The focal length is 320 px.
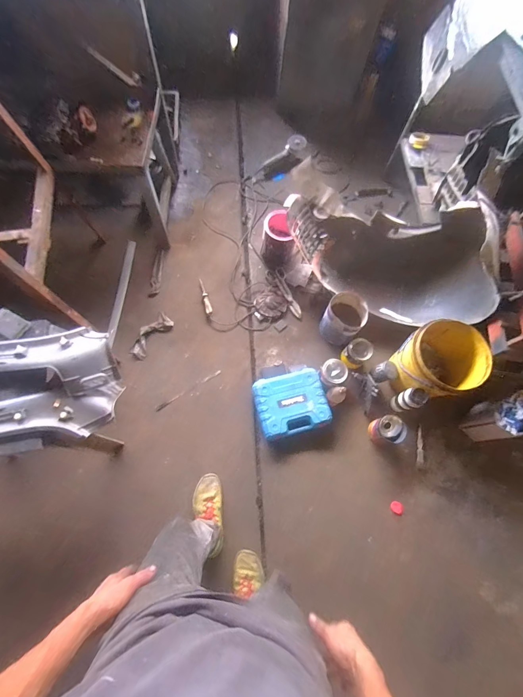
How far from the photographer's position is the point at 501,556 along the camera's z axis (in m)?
1.192

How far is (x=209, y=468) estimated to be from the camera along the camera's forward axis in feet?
4.195

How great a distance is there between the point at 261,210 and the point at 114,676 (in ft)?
5.407

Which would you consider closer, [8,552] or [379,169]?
[8,552]

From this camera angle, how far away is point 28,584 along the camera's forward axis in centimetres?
117.2

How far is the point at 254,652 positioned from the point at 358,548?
966 millimetres

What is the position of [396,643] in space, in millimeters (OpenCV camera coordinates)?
(461, 1008, 1087)

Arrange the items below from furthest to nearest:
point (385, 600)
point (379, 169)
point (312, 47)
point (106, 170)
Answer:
1. point (379, 169)
2. point (312, 47)
3. point (106, 170)
4. point (385, 600)

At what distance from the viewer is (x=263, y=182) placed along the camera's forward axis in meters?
1.650

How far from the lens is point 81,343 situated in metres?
0.922

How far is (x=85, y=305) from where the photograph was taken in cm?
152.2

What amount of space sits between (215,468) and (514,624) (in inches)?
47.14

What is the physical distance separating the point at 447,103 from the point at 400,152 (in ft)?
1.180

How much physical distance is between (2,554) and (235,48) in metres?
2.837

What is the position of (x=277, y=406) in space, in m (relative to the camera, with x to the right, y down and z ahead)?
(0.062, 0.231, 1.264)

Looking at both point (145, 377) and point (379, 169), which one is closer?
point (145, 377)

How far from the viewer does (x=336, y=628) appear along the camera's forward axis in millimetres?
541

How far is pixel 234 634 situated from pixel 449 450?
121.8 cm

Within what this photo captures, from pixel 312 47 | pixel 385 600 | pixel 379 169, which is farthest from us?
pixel 379 169

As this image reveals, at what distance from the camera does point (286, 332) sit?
1.446m

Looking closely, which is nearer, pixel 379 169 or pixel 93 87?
pixel 93 87

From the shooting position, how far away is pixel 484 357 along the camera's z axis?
1.156m

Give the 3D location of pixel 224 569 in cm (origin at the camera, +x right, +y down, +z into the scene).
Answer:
(-12.9, 77.6, 111.5)
